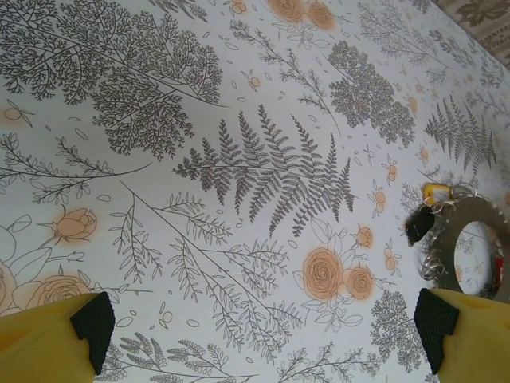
How far am I from the yellow tag at 437,191, measured at the fingertips? Spell it out. Answer: three hundred sixteen millimetres
What depth would a depth sensor at the camera report for the dark charm at 416,227? Spell it out. Answer: three hundred nine millimetres
Is the dark charm at 416,227 rightward of where the gripper currently is? Answer: yes
